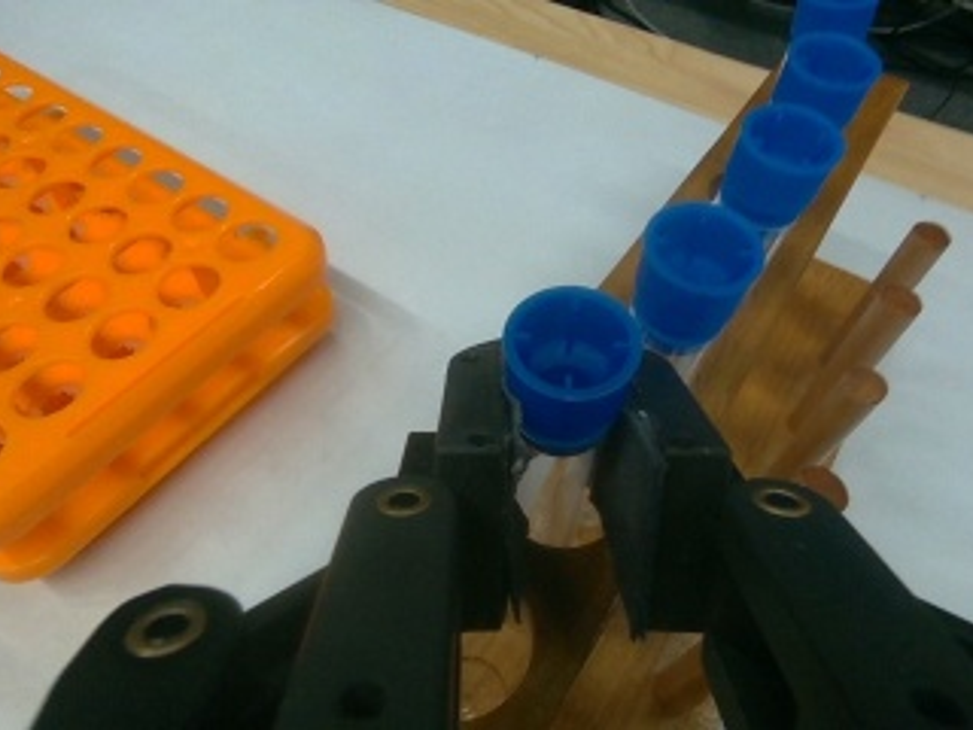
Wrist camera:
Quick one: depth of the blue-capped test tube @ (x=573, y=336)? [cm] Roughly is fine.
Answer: About 9 centimetres.
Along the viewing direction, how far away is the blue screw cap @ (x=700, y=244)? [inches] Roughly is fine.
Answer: About 3 inches.
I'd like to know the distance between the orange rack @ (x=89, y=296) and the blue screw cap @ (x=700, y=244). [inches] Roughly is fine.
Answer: About 7 inches.
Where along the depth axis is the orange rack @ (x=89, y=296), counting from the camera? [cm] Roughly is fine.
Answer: About 19 centimetres.
